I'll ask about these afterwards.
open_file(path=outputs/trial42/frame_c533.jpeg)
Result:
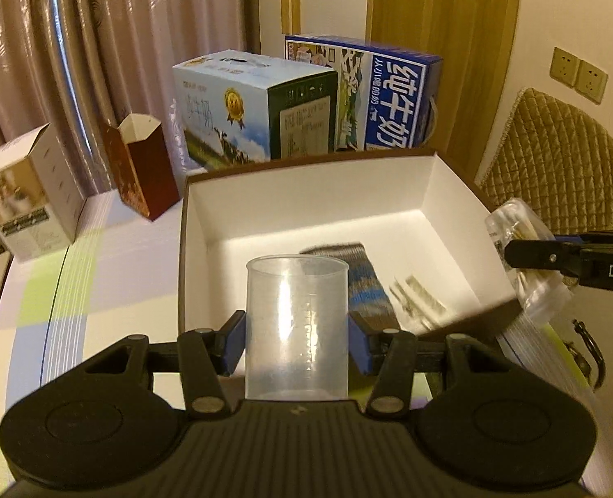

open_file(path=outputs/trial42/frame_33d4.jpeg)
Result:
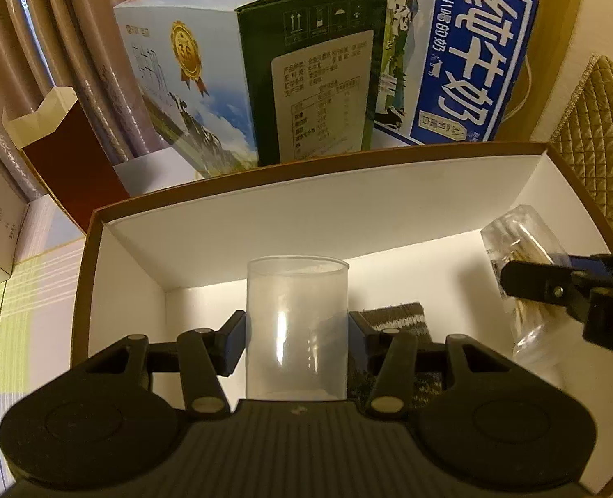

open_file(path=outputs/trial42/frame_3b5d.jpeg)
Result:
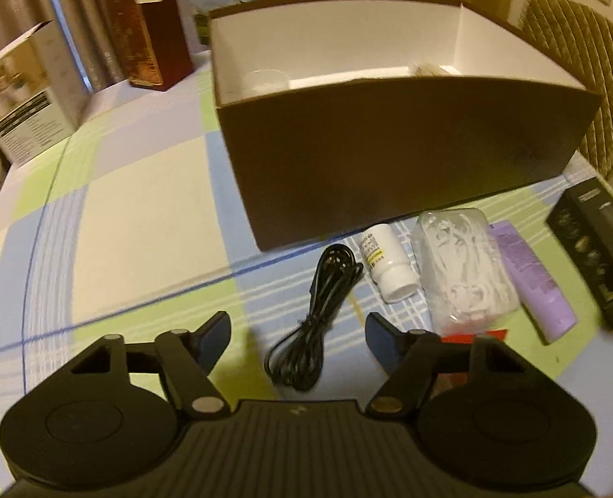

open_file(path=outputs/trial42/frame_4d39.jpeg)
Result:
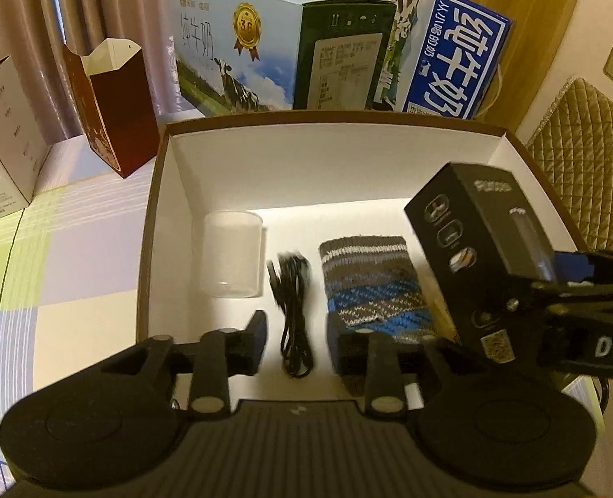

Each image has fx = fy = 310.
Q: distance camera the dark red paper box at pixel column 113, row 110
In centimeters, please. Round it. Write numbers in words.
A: Twenty-five centimetres.
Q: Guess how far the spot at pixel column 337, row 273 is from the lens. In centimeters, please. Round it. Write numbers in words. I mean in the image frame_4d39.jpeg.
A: Twenty-six centimetres.
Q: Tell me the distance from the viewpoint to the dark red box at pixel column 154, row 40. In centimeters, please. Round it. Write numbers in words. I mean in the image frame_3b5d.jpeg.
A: Thirty centimetres.
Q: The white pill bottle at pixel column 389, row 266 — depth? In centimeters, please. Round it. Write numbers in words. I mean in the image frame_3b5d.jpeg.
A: Nineteen centimetres.
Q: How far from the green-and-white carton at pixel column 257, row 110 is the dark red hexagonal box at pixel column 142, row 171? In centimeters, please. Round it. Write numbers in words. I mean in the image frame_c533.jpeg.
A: Nineteen centimetres.
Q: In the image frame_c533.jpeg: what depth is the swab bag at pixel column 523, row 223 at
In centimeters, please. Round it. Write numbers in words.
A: Seventeen centimetres.
